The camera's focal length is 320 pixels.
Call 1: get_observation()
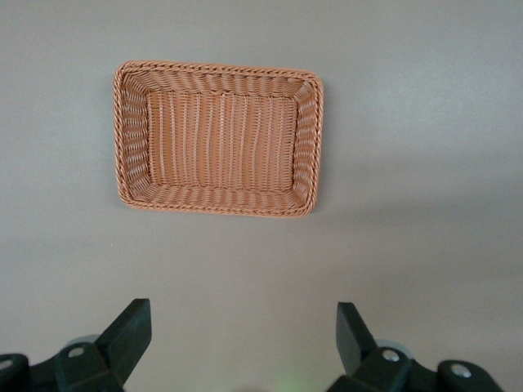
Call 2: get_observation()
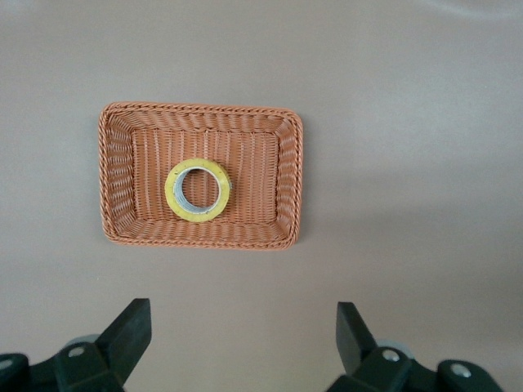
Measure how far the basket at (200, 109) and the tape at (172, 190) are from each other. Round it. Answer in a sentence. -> The straight-line distance between the basket at (200, 109) and the tape at (172, 190) is 15 cm.
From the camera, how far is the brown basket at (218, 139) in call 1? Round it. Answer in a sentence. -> The camera is separated from the brown basket at (218, 139) in call 1 by 59 cm.
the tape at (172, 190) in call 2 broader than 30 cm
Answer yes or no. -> no
